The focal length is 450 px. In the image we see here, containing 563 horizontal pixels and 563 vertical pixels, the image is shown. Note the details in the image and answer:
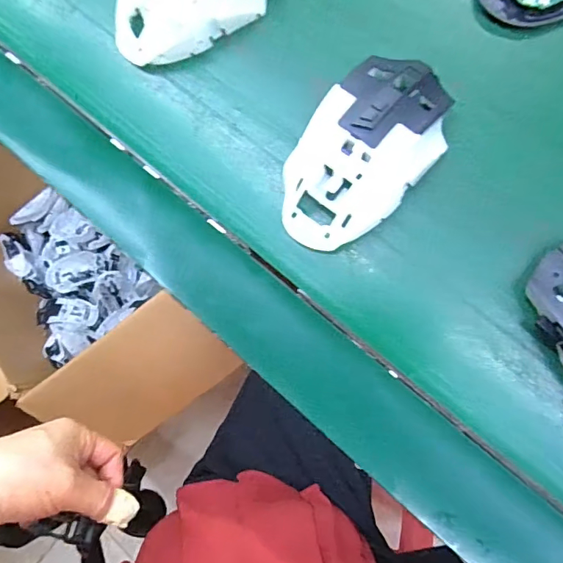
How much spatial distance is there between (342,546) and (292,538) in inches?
1.54

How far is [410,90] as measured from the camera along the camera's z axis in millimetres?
242

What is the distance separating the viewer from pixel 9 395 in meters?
0.68

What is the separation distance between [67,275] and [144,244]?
0.65 m

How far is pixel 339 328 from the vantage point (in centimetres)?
26.3

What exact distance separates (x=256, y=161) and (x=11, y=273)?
2.585 ft

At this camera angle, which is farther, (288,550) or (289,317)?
(288,550)

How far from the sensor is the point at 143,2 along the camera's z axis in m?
0.28

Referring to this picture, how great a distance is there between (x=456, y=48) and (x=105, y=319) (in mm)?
757

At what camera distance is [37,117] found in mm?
316

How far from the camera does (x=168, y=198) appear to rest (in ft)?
0.95

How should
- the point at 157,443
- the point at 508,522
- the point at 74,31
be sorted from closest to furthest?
the point at 508,522 → the point at 74,31 → the point at 157,443

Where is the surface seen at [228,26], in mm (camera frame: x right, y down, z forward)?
(-33, -163, 287)

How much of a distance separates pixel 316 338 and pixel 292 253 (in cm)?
5.2

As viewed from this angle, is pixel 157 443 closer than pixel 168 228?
No

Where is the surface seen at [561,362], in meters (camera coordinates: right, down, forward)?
(0.145, 0.042, 0.234)

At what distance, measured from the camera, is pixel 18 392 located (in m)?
0.68

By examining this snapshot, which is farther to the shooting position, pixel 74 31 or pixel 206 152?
pixel 74 31

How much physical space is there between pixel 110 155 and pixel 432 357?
0.24 m

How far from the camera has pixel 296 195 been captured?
0.26 metres

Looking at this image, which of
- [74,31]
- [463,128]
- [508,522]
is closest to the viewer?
[508,522]

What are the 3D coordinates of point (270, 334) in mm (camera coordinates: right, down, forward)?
(-6, 31, 266)

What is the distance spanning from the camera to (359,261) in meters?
0.26
